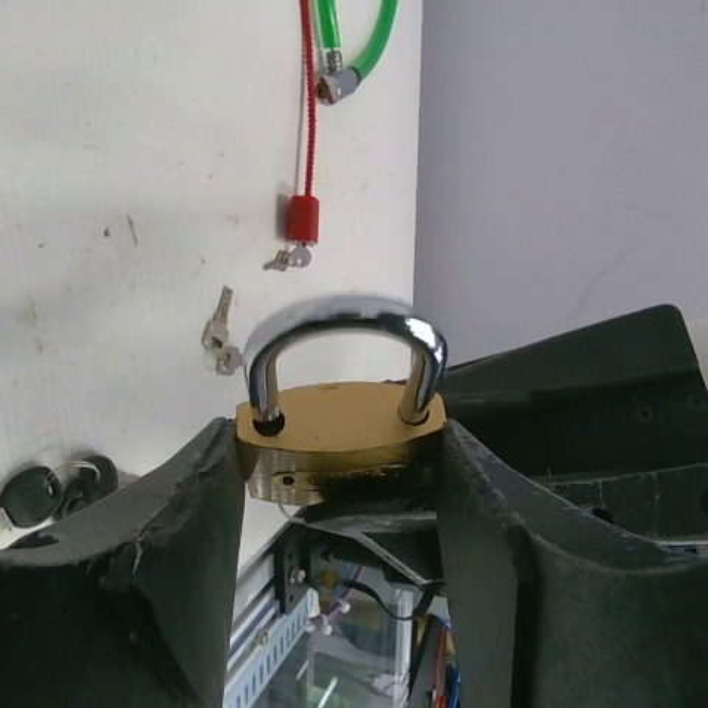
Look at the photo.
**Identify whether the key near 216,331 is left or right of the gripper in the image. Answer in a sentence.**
Aligning the TCP with the key near 216,331 requires a shift to the left.

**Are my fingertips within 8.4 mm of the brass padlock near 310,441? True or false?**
false

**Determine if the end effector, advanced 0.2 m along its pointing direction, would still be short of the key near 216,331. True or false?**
false

